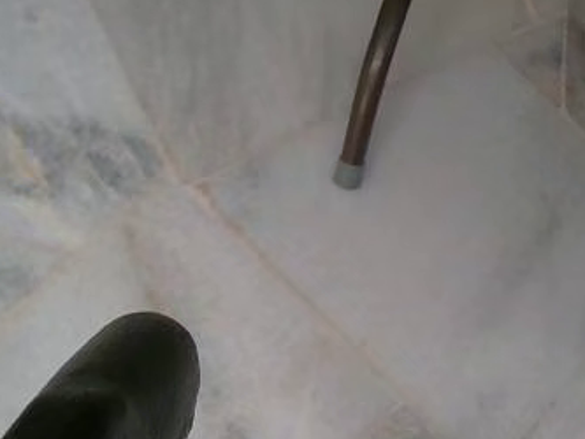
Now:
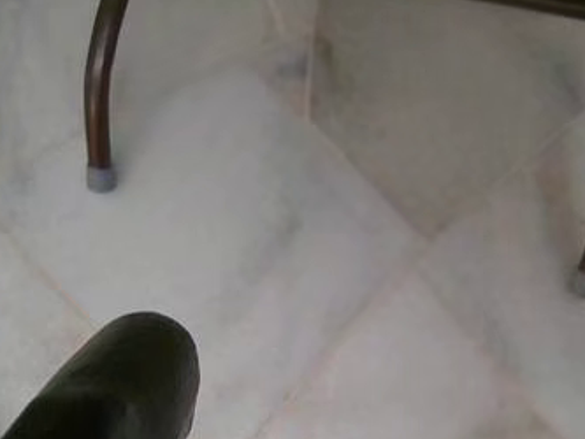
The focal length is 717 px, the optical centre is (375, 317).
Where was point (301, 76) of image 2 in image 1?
[555, 64]
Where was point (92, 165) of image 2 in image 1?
[345, 162]
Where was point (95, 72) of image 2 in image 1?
[373, 68]
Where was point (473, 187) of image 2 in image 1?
out of view
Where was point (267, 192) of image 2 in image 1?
[523, 189]
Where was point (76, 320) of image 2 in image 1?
[324, 326]
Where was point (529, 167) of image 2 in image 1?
out of view
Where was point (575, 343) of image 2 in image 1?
out of view
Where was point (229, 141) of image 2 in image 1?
[479, 133]
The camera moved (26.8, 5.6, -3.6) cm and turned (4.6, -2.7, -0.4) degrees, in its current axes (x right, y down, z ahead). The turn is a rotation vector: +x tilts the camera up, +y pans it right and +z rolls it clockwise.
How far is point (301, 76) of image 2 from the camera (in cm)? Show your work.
Match in image 1: (555, 64)
Lens distortion: small
Corrected for the turn = (555, 64) rotated by (-4.6, 2.7, 0.4) degrees = (588, 126)
Shift in x = 588 - 301 = 287 px
Pixels from centre = 588 - 375 = 213 px
Depth = (focal length * move right - pixels from centre * move ahead) / shift = (717 * 26.8 - 213 * (-3.6)) / 287 = (19215.6 - (-766.8)) / 287 = 19982.4 / 287 = 69.6 cm
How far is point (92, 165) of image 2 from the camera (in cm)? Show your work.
Match in image 1: (345, 162)
Lens distortion: small
Corrected for the turn = (345, 162) rotated by (-4.6, 2.7, 0.4) degrees = (380, 221)
Shift in x = 380 - 92 = 288 px
Pixels from centre = 380 - 375 = 5 px
Depth = (focal length * move right - pixels from centre * move ahead) / shift = (717 * 26.8 - 5 * (-3.6)) / 288 = (19215.6 - (-18)) / 288 = 19233.6 / 288 = 66.8 cm
